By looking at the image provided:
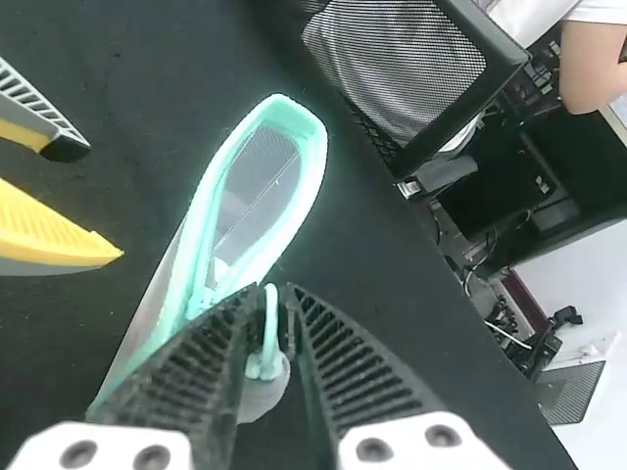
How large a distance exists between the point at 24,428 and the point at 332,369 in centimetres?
25.9

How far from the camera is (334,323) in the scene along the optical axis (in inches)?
4.40

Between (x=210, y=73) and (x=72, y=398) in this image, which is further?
(x=210, y=73)

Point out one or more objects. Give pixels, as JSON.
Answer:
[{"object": "mesh office chair", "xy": [392, 54]}]

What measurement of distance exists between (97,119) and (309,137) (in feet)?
0.865

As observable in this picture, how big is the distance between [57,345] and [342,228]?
0.263 meters

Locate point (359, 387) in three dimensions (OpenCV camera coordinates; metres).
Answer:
(0.007, 0.031, 0.091)

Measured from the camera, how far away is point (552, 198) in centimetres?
126.6

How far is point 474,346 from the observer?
1.555 ft

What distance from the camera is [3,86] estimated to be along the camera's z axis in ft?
0.510

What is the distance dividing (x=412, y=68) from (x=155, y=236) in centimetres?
39.5

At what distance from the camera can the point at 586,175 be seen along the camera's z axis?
46.63 inches

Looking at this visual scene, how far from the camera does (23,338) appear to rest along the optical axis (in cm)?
28.0

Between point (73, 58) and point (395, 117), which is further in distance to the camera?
point (395, 117)

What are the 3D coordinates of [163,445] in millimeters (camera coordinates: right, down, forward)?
(-26, 34, 73)

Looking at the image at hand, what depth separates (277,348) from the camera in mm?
130

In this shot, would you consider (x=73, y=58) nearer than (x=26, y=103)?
No

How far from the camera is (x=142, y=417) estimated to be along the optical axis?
80 millimetres
